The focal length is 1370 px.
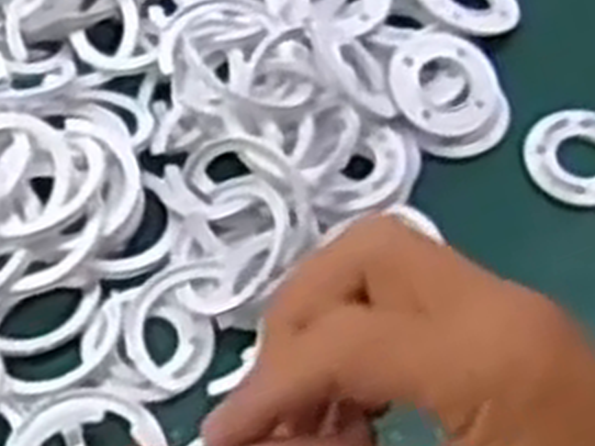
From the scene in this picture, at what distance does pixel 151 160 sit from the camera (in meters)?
0.520

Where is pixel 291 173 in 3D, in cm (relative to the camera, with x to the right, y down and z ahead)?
(-0.2, -1.7, 47.5)

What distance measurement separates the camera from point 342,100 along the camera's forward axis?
50.5cm

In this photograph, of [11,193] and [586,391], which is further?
[11,193]

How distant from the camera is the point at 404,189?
0.505 meters

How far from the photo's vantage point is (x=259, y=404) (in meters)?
0.337

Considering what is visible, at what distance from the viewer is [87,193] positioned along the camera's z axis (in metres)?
0.491

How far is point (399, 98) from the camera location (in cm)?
52.9

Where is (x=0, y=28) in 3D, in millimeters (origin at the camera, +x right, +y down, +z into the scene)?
(-116, -76, 542)

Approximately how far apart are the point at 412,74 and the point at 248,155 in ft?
0.278

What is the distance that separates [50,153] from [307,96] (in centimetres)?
9.6

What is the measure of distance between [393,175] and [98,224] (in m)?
0.109

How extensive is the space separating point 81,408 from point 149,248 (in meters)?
0.067

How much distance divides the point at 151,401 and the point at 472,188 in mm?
149

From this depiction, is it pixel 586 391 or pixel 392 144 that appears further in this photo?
pixel 392 144

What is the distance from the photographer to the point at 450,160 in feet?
1.738

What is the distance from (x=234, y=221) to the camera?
50.1 centimetres

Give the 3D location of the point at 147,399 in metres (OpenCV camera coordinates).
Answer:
(-0.050, 0.059, 0.469)

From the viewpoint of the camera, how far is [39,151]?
49.2 centimetres

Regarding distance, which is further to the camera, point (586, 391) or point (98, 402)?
point (98, 402)

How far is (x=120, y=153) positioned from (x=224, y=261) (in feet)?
0.182
